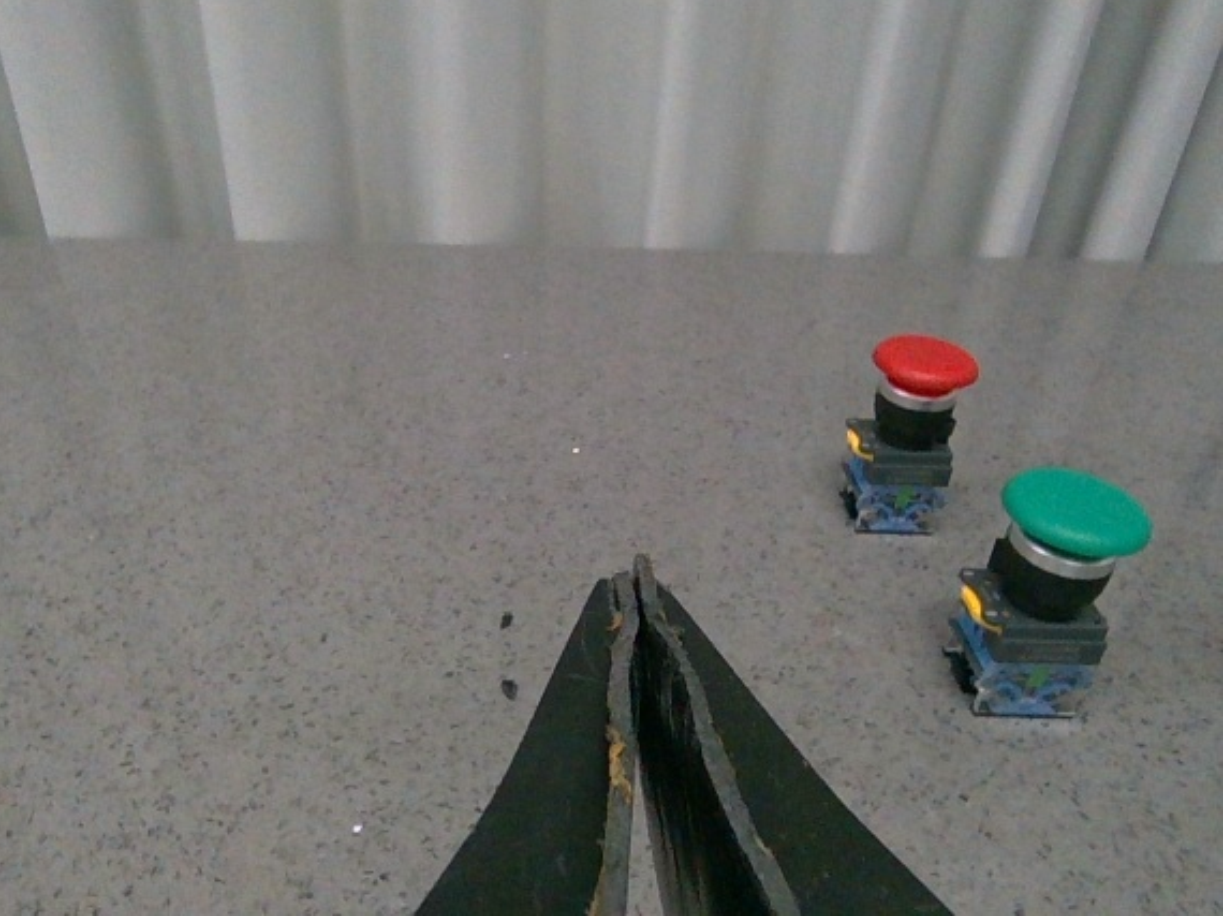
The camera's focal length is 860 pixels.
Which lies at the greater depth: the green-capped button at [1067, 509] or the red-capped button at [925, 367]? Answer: The red-capped button.
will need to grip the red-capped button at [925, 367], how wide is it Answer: ~3.6 cm.
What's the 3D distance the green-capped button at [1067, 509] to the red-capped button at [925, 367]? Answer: ~8.9 cm.
